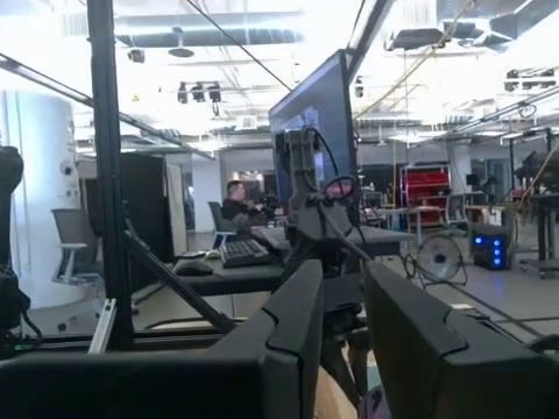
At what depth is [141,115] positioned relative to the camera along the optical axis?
4.83 m

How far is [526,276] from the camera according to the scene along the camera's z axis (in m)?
4.27

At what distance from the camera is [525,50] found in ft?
14.07

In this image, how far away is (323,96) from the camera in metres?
1.12

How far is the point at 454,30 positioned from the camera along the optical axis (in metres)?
3.67

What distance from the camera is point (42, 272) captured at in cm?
400.3

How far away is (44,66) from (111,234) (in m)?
3.52

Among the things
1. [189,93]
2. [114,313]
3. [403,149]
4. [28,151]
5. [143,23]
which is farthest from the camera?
[403,149]

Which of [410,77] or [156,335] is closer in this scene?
[156,335]

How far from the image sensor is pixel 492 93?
4.84 metres

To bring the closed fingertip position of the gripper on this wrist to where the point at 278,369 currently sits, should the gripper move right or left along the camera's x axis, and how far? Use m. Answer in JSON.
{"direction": "left", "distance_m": 0.019}

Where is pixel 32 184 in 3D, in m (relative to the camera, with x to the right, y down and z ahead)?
(-2.474, -0.251, 3.957)

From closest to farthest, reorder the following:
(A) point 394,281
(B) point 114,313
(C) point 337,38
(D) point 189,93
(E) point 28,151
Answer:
1. (A) point 394,281
2. (B) point 114,313
3. (C) point 337,38
4. (E) point 28,151
5. (D) point 189,93

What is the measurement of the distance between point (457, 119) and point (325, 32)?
2848 millimetres

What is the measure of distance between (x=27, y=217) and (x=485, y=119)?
5724 mm

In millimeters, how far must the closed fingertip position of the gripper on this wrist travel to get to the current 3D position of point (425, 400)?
47

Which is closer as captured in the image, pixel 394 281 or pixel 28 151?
pixel 394 281

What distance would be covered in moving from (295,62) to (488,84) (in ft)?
8.89

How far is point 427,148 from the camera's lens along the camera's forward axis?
5.45 m

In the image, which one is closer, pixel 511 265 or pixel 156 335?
pixel 156 335

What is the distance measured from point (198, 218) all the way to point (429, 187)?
3.31 m

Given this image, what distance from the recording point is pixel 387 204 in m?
5.25

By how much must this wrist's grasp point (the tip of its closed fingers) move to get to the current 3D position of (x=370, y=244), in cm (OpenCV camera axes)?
(28.4, 9.8, 111.4)

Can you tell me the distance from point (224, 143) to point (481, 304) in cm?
375.1

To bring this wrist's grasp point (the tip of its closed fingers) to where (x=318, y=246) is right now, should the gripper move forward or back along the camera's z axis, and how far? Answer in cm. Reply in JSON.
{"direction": "forward", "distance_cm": 32.4}

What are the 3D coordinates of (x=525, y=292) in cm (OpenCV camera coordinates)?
(257.4, 87.0, 371.7)

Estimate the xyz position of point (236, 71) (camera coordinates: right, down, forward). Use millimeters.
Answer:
(-472, -1566, 4322)
